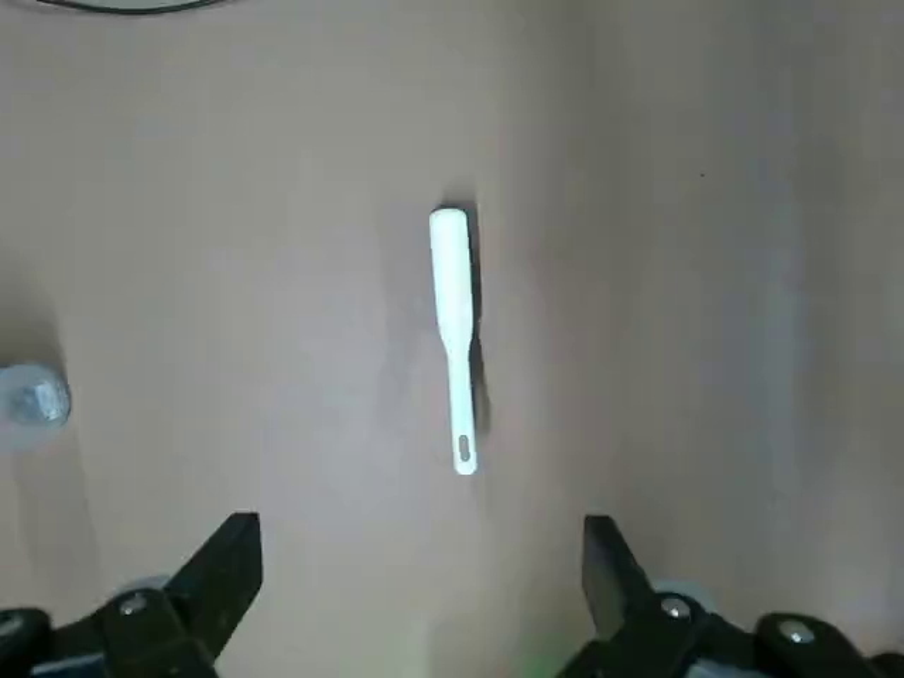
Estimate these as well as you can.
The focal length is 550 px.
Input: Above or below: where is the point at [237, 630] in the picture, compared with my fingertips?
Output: below
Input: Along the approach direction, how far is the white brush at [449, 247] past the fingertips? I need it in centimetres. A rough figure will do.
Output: approximately 43 centimetres
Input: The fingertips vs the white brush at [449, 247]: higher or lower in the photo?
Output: lower
